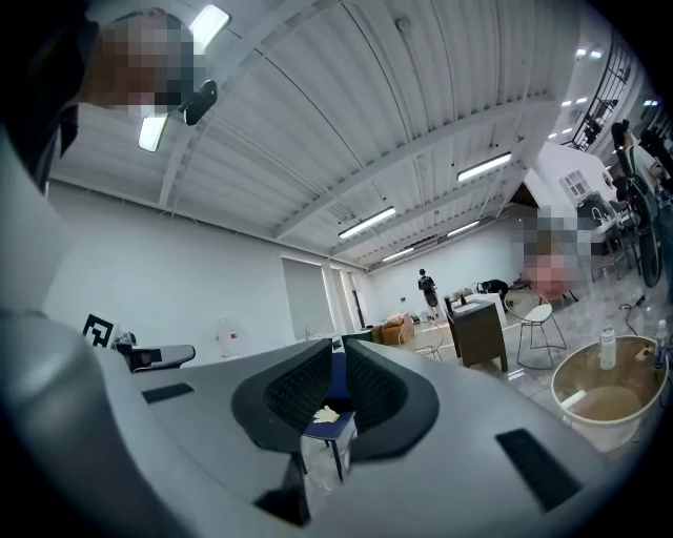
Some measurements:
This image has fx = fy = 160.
Q: Estimate the camera's range to the surface at x=343, y=252.
A: 14.0 ft
Q: In this picture, how far from the camera is the surface at x=407, y=228?
A: 14.0 ft
Q: Roughly how much farther back than the surface at x=306, y=265 is the surface at x=444, y=273?
A: 2.4 ft
Q: Tell me how far into the scene the surface at x=340, y=273 sits, measured from the camera.
A: 16.1 ft
